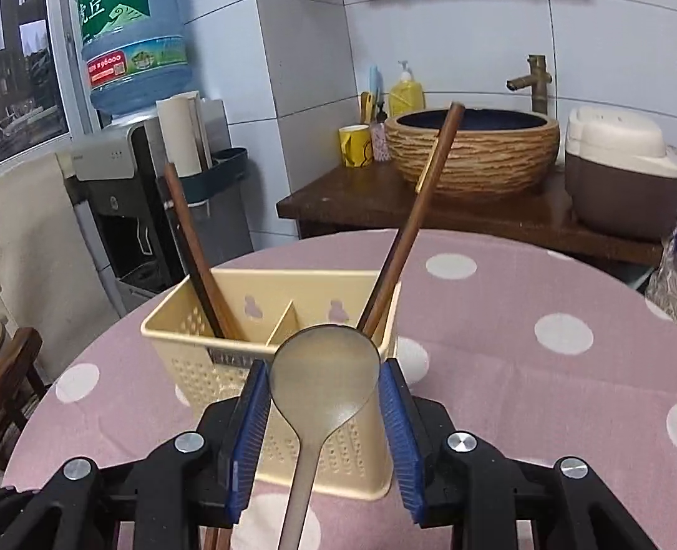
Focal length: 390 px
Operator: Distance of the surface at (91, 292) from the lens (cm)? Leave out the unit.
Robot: 93.6
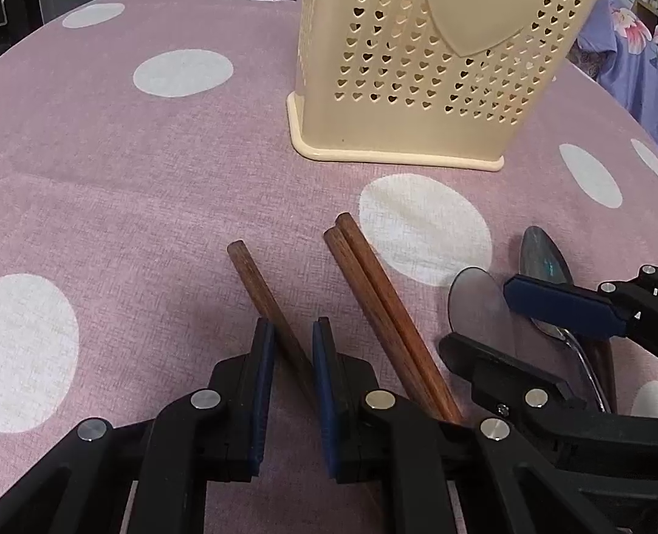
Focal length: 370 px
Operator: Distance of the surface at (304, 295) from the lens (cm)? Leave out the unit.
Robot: 14.3
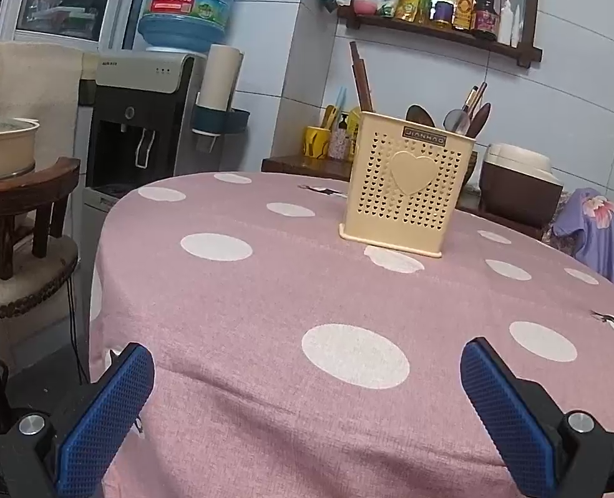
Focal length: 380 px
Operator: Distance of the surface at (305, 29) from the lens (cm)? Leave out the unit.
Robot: 105.3
